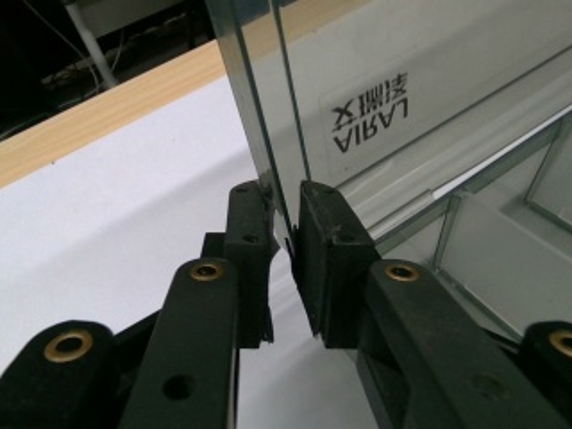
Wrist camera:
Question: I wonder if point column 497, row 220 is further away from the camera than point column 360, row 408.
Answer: No

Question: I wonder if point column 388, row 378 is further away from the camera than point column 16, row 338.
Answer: No

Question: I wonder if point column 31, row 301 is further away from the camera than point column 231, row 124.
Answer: No

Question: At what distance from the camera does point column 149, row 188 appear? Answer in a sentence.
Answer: I'd say 0.199 meters.

